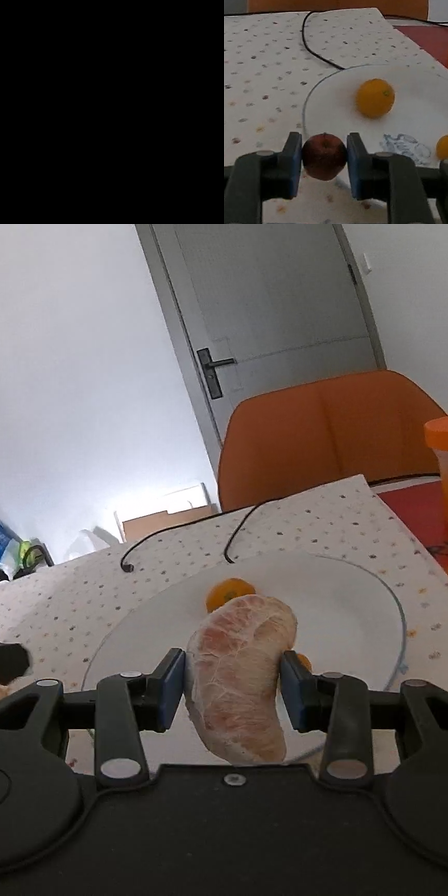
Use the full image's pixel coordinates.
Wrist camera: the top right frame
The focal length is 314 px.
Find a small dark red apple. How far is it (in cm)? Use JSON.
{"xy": [324, 155], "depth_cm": 13.2}
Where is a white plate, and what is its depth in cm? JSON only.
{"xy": [422, 88], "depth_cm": 34.1}
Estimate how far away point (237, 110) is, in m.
0.301
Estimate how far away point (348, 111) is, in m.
0.306
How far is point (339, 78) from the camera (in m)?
0.317
